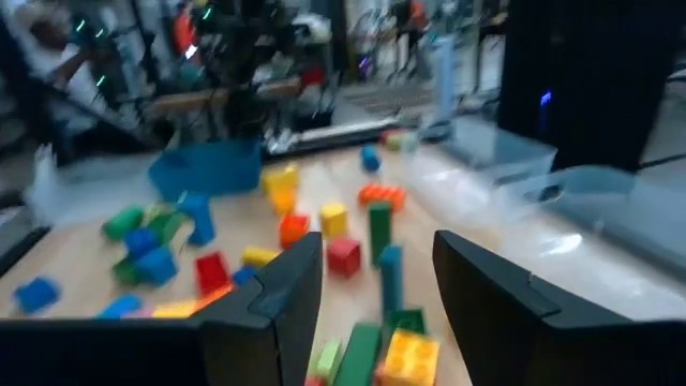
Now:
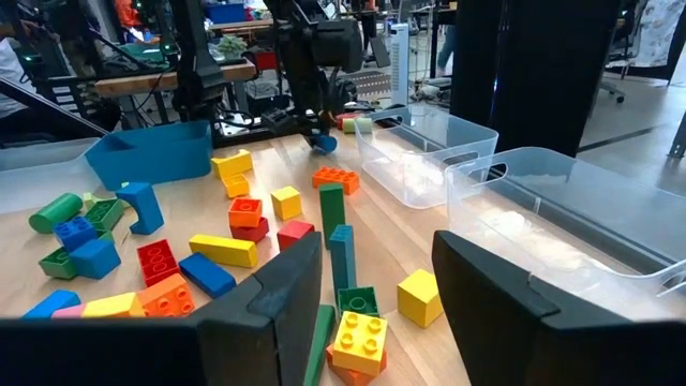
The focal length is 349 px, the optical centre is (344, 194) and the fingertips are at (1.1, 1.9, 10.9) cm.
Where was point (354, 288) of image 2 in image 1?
[402, 310]
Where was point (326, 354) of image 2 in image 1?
[374, 377]
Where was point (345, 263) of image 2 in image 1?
[394, 284]
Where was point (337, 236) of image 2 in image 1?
[385, 256]
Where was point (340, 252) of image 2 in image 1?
[389, 272]
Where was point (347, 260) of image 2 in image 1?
[396, 280]
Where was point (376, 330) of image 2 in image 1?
[427, 355]
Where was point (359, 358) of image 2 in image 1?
[410, 383]
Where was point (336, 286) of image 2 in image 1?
[384, 307]
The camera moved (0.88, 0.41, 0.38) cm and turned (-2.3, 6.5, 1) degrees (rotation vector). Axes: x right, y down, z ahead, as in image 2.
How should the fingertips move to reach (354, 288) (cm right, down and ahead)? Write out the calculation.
In image 1: (402, 310)
Lens distortion: small
With the camera's turn undone = (402, 310) rotated by (2.3, -6.5, -1) degrees = (363, 293)
Parallax in x = 363 − 354 = 9 px, too small to triangulate
Depth by eye ≈ 30.3 cm
Right of the camera = (x − centre x) × depth ÷ focal length = (354 − 344) × 30.3 ÷ 349 = 0.9 cm
Down from the camera = (y − centre y) × depth ÷ focal length = (288 − 194) × 30.3 ÷ 349 = 8.2 cm
From the fingertips = (right, down, depth) − fingertips = (0.9, 8.2, 30.3) − (1.1, 1.9, 10.9) = (-0.2, 6.3, 19.4) cm
Would closing now pinch that exact spot? no
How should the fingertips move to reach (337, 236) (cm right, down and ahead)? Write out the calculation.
In image 1: (385, 256)
Lens distortion: small
With the camera's turn undone = (385, 256) rotated by (2.3, -6.5, -1) degrees = (346, 241)
Parallax in x = 346 − 337 = 9 px, too small to triangulate
Depth by eye ≈ 28.8 cm
Right of the camera = (x − centre x) × depth ÷ focal length = (337 − 344) × 28.8 ÷ 349 = -0.6 cm
Down from the camera = (y − centre y) × depth ÷ focal length = (236 − 194) × 28.8 ÷ 349 = 3.5 cm
From the fingertips = (right, down, depth) − fingertips = (-0.6, 3.5, 28.8) − (1.1, 1.9, 10.9) = (-1.7, 1.6, 17.9) cm
Would closing now pinch that exact spot? no
